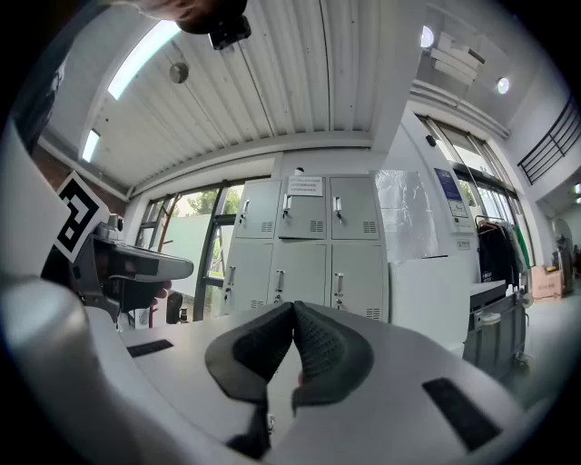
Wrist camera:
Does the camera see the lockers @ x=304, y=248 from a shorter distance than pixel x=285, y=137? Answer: yes
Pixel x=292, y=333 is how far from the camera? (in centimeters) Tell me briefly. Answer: In camera coordinates, pixel x=292, y=333 has a depth of 9.9 cm.
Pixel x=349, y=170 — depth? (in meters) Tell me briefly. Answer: The estimated depth of pixel x=349, y=170 from the camera is 1.414 m.
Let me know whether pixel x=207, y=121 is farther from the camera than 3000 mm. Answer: no
